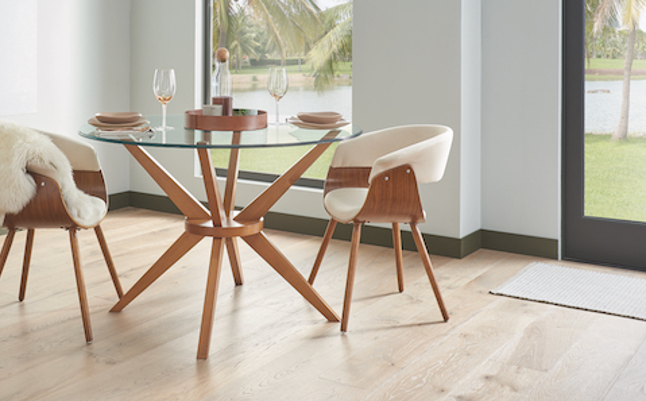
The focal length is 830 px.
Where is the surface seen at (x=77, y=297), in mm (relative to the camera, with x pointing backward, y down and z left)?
(-3655, 436, 1098)

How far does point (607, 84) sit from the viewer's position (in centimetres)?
440

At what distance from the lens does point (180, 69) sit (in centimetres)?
548

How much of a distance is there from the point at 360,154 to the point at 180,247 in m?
0.94

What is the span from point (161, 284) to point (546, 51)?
92.1 inches

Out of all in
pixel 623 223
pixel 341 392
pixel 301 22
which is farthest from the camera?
pixel 301 22

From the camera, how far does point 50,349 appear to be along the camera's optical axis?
3.04 m

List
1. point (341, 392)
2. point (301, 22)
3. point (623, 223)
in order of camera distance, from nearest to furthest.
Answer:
1. point (341, 392)
2. point (623, 223)
3. point (301, 22)

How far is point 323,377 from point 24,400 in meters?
0.98

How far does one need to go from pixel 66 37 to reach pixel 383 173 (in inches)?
113

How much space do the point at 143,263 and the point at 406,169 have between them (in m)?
1.70

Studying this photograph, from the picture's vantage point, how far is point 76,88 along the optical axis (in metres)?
5.28

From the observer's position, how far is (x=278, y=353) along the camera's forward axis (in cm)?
306

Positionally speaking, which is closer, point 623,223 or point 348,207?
point 348,207

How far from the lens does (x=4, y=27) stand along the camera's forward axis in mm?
4637

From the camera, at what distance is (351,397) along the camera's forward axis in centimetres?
270

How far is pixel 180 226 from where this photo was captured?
5165 mm

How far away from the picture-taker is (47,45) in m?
5.03

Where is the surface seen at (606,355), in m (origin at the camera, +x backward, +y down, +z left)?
(-3.14, 0.56, -1.03)

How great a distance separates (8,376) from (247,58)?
128 inches

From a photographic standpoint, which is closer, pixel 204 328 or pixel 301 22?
pixel 204 328

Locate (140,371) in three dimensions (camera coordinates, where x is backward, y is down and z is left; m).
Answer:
(-2.85, 0.59, 0.63)

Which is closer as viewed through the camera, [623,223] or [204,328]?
[204,328]
